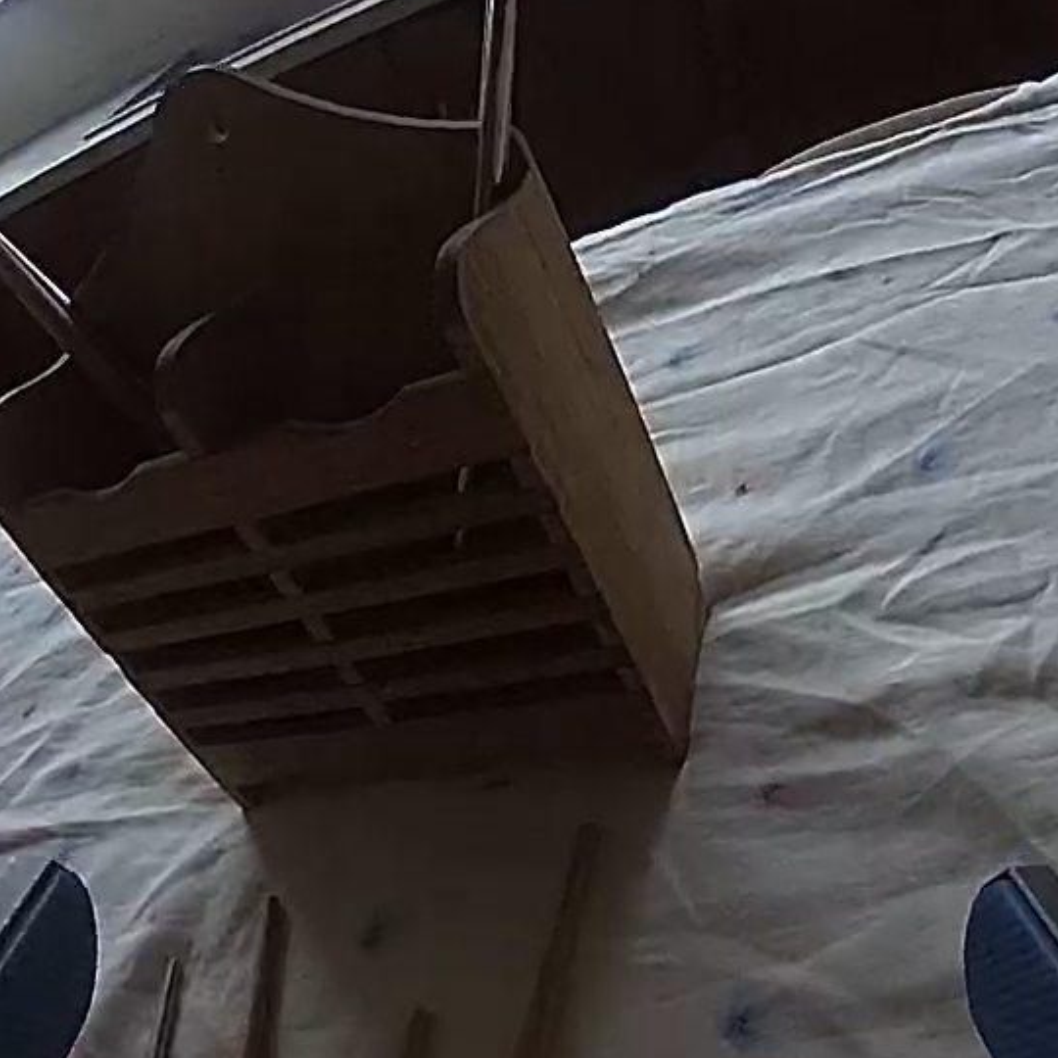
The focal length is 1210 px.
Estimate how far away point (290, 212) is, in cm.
28.7
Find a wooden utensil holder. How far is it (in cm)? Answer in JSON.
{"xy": [459, 569], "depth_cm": 26.7}
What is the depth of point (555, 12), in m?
1.27
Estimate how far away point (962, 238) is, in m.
0.43
